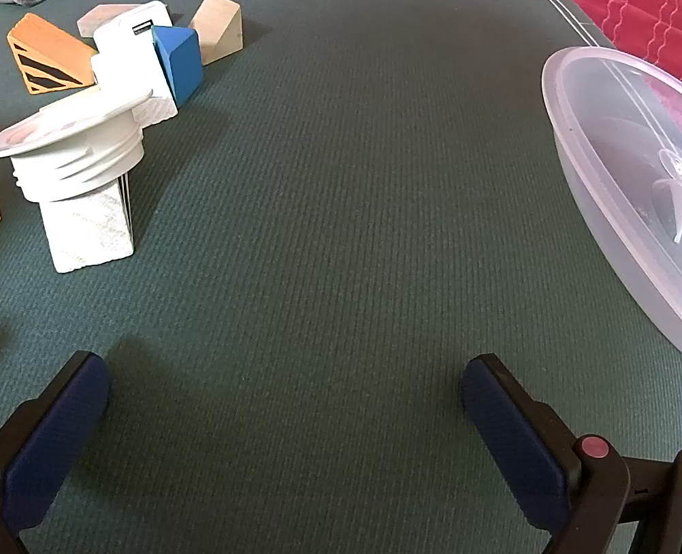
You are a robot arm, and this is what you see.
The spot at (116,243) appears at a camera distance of 125 mm.
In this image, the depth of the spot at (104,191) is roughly 118 mm.
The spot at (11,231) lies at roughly 126 mm from the camera.
